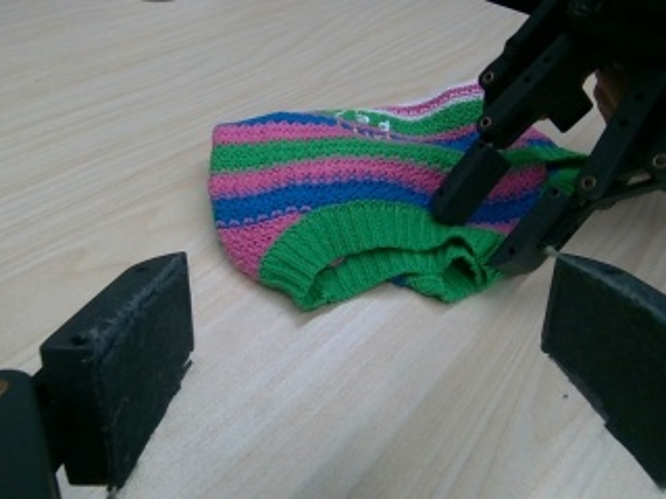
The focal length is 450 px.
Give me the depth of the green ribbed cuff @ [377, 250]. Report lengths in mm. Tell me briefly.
Depth: 198 millimeters.
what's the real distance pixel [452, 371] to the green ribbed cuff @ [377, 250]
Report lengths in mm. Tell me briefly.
Approximately 59 millimeters.
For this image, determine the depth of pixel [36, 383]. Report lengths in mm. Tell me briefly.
67 millimeters, roughly.
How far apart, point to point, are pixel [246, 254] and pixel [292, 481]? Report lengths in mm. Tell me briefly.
Straight line: 90 millimeters.
